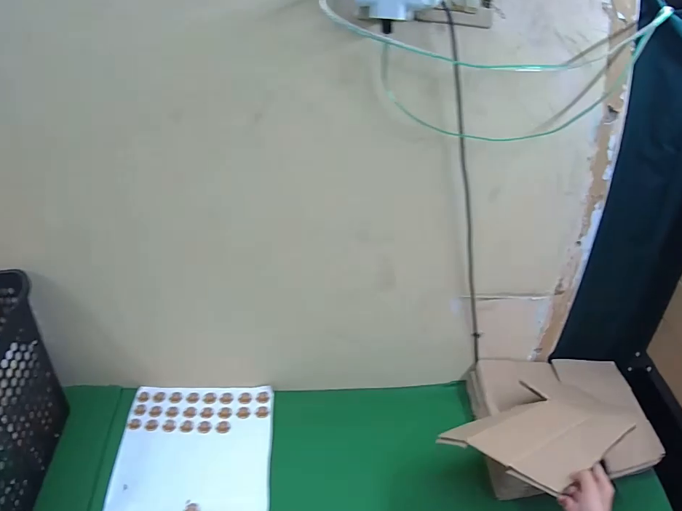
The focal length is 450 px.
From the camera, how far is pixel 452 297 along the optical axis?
2.747ft

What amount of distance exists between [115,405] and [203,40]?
0.786m

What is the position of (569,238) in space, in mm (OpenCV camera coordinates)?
(443, -43, 788)

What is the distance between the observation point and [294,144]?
656 mm

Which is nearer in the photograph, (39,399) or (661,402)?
(39,399)

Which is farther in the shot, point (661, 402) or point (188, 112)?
point (661, 402)

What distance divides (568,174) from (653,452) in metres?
0.555

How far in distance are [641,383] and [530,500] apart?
1.366 ft

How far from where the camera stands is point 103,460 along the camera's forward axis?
743mm

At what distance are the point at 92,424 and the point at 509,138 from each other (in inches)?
39.02

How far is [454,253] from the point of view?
0.779 meters

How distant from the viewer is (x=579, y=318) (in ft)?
2.942

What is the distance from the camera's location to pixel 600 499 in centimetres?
40.4

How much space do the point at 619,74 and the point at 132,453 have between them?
115.8 cm

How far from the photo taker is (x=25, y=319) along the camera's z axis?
0.674m

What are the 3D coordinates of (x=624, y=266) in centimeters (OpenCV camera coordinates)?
(59.9, 0.4, 80.4)

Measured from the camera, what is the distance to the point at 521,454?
562mm

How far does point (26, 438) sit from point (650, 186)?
1274mm

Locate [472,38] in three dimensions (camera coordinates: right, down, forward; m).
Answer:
(0.193, -0.319, 0.576)

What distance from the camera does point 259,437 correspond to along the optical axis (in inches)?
32.69
